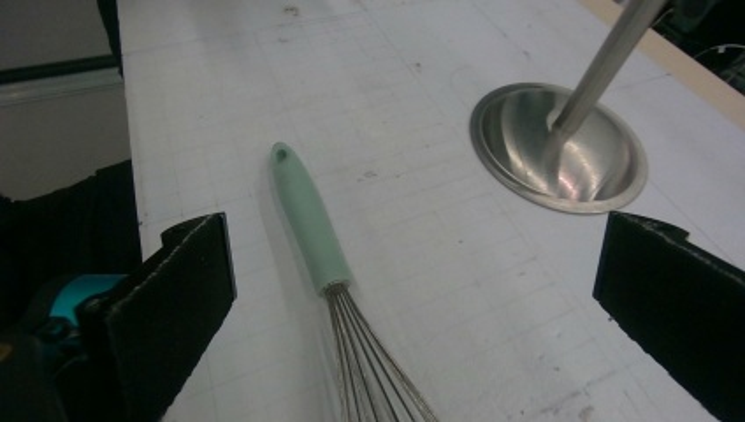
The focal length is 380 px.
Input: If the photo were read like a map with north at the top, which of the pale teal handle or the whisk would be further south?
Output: the whisk
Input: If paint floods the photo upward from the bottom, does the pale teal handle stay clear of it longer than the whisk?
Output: yes
